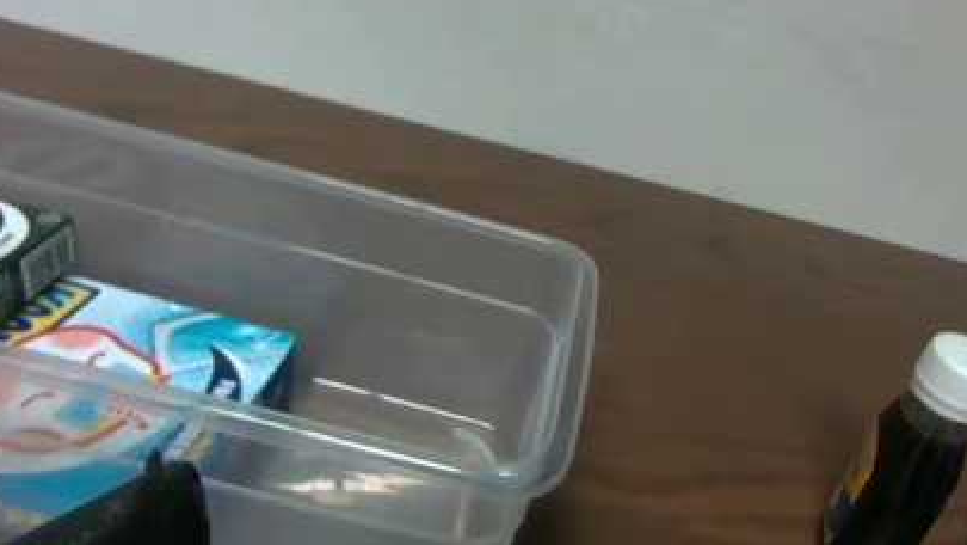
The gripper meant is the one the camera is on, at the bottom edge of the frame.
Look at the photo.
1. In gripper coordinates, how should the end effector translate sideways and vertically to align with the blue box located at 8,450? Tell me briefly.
Shift 15.8cm left and 6.6cm down.
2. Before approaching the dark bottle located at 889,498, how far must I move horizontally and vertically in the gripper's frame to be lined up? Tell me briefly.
It's 11.5cm right and 14.0cm down in the gripper's frame.
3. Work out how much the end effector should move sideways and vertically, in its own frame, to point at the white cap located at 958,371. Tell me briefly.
Shift 13.3cm right and 8.5cm down.
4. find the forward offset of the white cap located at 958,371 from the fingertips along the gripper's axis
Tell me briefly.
Close to 16.3cm.
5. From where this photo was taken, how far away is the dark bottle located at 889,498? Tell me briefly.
Maybe 29.7cm.
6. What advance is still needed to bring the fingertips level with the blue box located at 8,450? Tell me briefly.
About 9.4cm along the axis.
